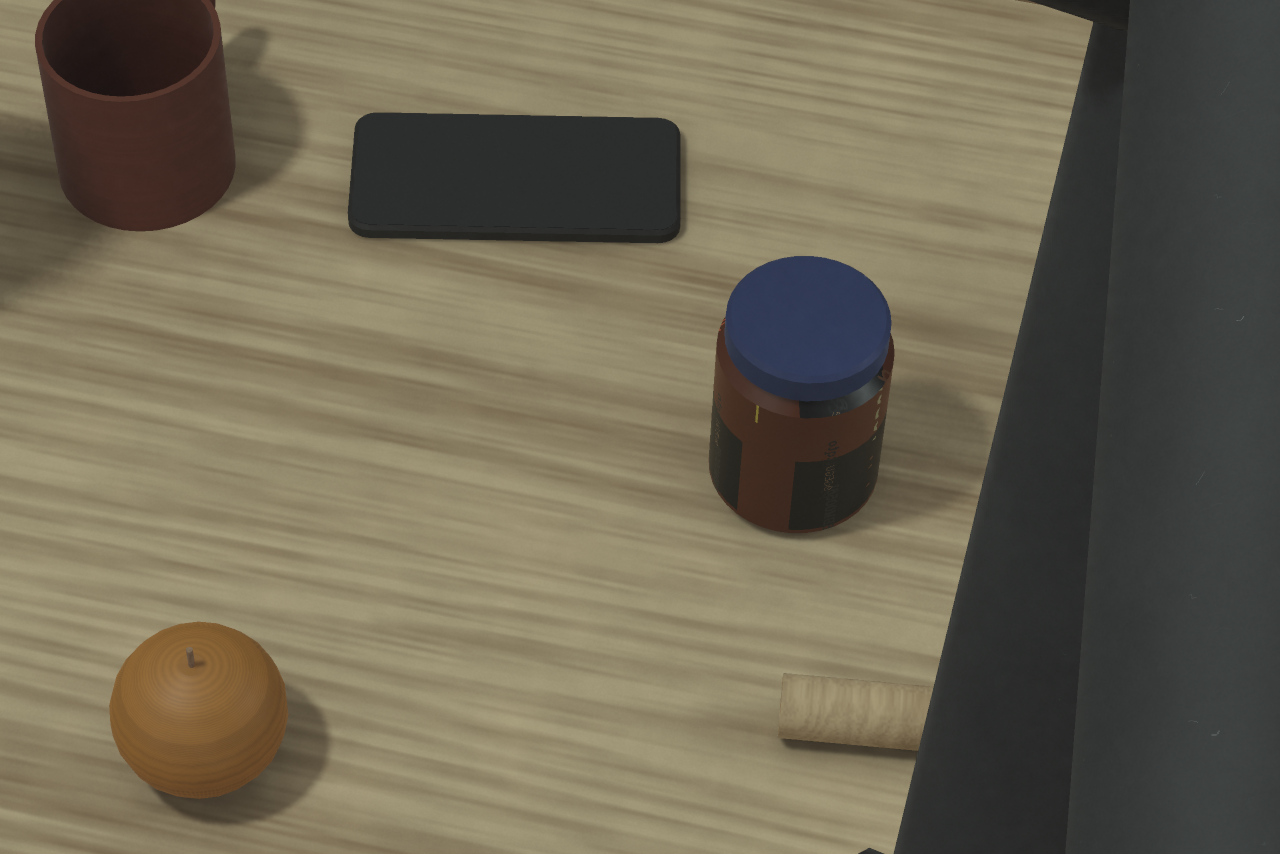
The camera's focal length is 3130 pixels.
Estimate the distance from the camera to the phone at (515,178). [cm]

approximately 136 centimeters

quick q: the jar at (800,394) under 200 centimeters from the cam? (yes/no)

yes

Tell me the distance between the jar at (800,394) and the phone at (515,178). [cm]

approximately 23 centimeters

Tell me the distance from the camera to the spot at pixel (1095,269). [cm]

approximately 72 centimeters

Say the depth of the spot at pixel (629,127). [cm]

approximately 138 centimeters

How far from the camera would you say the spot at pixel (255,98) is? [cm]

approximately 140 centimeters

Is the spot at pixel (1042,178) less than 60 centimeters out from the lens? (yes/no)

no

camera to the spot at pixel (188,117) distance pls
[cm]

approximately 131 centimeters

